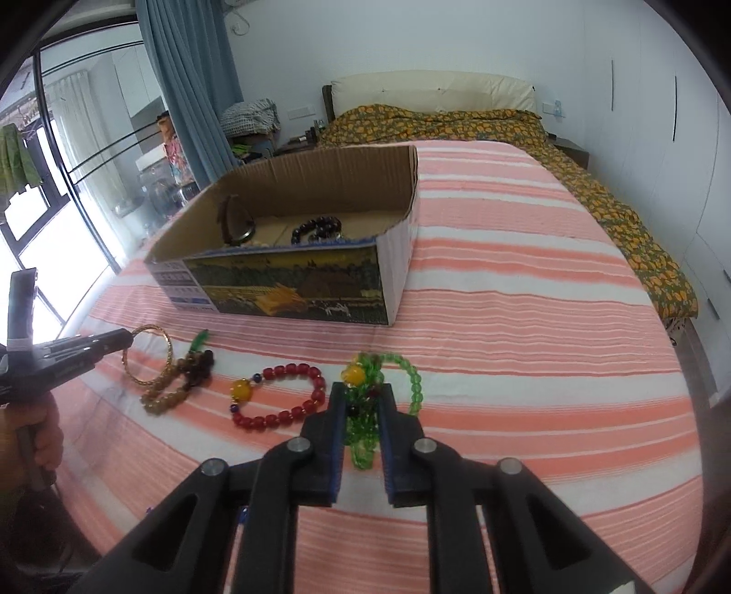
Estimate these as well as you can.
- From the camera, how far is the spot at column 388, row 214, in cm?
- About 34.9 cm from the camera.
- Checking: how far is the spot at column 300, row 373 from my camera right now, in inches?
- The spot at column 300, row 373 sits about 8.5 in away.
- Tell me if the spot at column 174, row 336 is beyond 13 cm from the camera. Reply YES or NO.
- YES
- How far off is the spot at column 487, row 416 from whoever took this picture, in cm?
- It's roughly 16.9 cm from the lens.
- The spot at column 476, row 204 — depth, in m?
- It's roughly 0.348 m from the lens.
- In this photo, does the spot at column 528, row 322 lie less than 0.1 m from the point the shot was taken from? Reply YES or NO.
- NO
